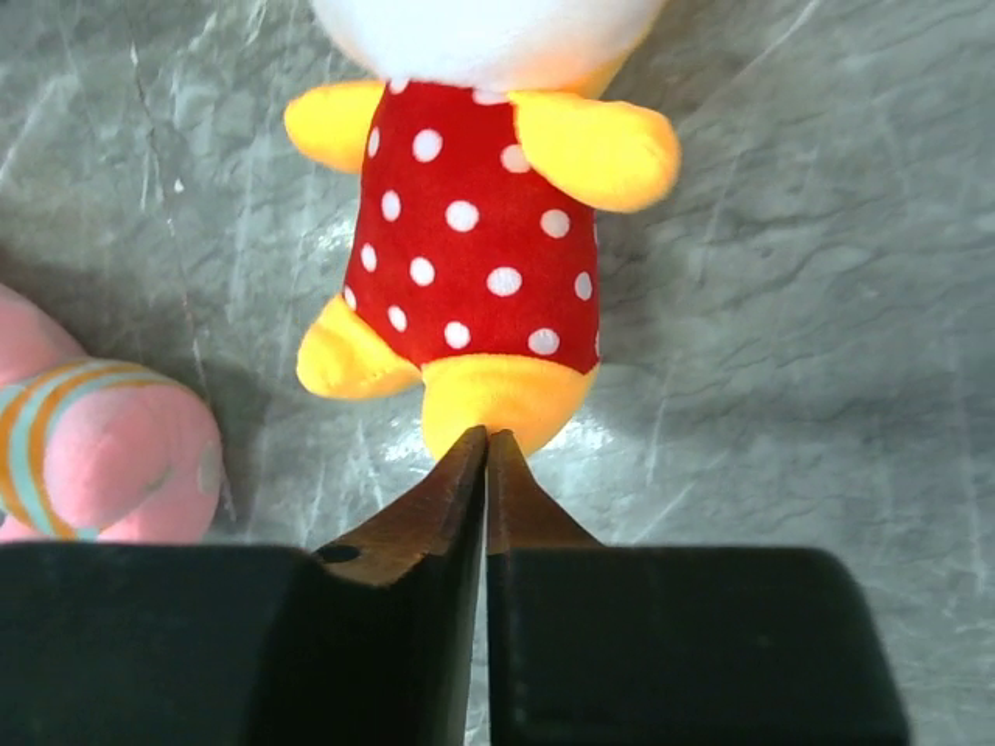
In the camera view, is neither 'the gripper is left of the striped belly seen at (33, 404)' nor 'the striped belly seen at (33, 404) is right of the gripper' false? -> no
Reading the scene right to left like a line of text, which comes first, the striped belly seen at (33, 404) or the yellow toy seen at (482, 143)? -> the yellow toy
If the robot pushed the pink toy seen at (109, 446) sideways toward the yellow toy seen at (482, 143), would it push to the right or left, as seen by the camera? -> right
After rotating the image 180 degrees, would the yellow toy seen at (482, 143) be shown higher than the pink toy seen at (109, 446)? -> no
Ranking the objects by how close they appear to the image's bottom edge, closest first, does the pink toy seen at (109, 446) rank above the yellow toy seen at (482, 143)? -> yes
